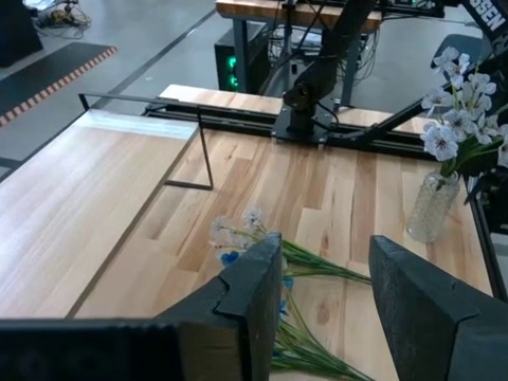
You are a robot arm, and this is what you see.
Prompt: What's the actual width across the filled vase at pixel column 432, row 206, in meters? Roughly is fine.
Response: 0.06 meters

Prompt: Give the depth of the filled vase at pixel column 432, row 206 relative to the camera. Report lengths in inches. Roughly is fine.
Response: 21 inches

